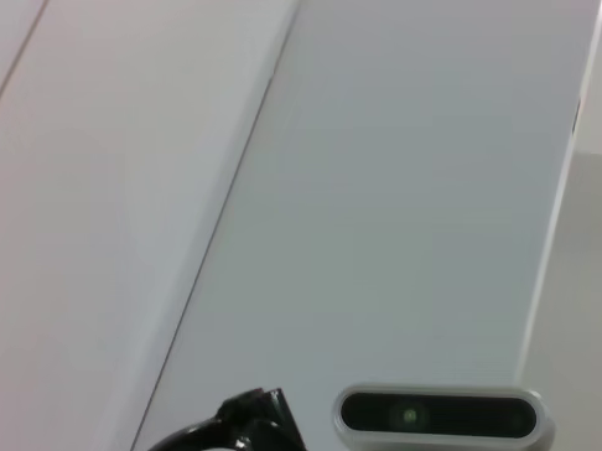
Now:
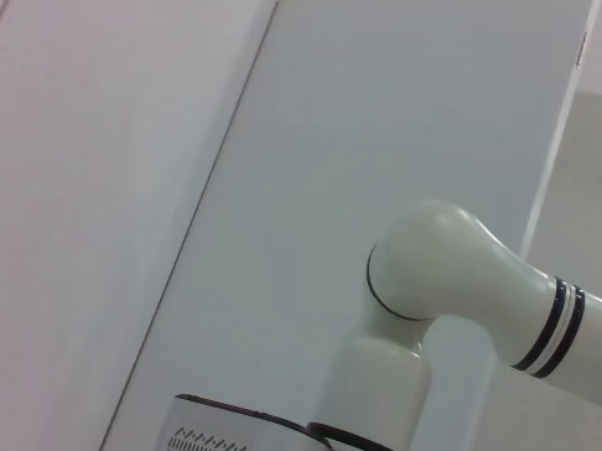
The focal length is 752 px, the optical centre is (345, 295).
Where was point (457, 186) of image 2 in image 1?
[459, 254]
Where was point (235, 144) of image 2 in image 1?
[233, 217]
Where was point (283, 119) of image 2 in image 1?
[280, 191]
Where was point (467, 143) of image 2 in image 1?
[467, 210]
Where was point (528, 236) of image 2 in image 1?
[534, 302]
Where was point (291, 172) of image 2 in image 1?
[290, 244]
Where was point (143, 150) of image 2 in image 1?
[140, 229]
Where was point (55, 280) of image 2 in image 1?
[50, 368]
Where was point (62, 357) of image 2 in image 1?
[58, 447]
